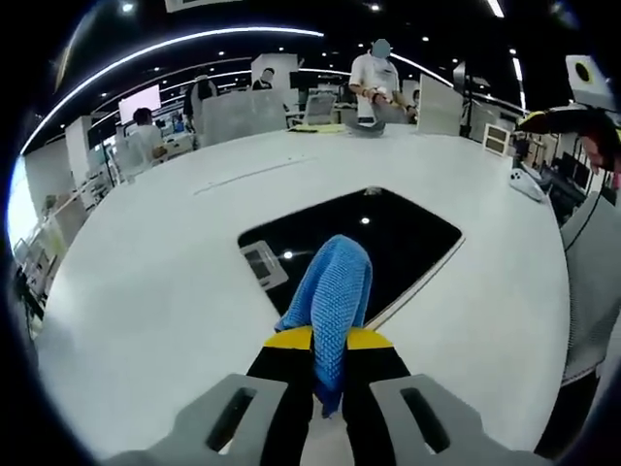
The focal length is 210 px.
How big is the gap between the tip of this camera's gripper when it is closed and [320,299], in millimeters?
22

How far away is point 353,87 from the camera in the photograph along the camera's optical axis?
1.319 metres

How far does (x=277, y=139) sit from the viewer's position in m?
0.716

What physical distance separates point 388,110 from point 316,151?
51.36 inches

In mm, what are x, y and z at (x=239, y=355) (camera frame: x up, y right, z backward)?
(-82, -58, -117)

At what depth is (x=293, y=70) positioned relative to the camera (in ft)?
14.006

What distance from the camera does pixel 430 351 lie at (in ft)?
0.376

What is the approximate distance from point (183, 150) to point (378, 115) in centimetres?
219.3

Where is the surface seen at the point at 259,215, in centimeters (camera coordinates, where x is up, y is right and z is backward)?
(3.0, -8.3, -26.2)

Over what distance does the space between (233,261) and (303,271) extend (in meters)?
0.076

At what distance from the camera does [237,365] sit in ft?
0.363

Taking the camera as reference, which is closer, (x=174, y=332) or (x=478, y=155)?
(x=174, y=332)

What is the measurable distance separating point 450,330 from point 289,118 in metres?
3.069

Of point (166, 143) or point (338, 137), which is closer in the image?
point (338, 137)

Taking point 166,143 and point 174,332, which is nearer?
point 174,332

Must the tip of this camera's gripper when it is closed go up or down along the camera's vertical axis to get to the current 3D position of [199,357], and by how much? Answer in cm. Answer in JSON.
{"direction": "down", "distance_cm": 3.7}

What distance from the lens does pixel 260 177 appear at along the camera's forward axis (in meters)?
0.377

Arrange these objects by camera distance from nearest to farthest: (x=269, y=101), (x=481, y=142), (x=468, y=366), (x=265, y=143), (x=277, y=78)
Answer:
(x=468, y=366), (x=265, y=143), (x=269, y=101), (x=481, y=142), (x=277, y=78)

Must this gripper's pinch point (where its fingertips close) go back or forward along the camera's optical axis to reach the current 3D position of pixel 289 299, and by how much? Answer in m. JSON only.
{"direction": "forward", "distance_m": 0.028}

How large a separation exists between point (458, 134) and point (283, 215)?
1725 millimetres

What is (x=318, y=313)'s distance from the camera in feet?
0.333

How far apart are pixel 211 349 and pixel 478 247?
0.298m

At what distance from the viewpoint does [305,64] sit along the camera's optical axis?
13.900ft

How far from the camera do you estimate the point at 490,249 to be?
19.5cm

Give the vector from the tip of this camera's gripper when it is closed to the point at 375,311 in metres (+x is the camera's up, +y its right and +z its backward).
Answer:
(-0.004, 0.042, -0.018)

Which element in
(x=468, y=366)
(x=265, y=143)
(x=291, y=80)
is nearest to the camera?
(x=468, y=366)

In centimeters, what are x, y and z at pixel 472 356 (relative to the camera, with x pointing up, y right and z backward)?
(-9.0, 11.2, -10.3)
